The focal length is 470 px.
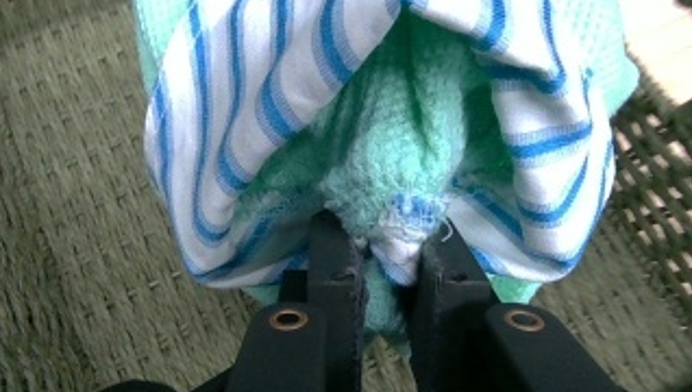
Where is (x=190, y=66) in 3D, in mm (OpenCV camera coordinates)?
(-29, -24, 88)

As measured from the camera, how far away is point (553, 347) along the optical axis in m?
0.065

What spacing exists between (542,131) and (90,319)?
0.208 meters

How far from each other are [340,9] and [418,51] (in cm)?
1.9

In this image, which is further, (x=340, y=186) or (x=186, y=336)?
(x=186, y=336)

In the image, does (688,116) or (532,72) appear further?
(688,116)

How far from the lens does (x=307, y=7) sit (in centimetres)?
7.5

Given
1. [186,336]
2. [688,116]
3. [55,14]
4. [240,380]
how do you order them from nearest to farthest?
[240,380] < [688,116] < [186,336] < [55,14]

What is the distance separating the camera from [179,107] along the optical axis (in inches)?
3.46

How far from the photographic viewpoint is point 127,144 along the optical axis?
23.9 cm

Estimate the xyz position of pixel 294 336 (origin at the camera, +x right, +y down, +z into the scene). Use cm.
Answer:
(-0.7, 2.0, 6.7)

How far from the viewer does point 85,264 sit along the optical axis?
21.7cm

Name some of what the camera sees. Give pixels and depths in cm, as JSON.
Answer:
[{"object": "cloths", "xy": [384, 118], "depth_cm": 8.7}]

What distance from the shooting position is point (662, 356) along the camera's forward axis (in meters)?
0.216

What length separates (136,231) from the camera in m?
0.224

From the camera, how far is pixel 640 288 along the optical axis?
225mm

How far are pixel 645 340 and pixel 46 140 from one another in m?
0.307

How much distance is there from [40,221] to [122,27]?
11.5 cm
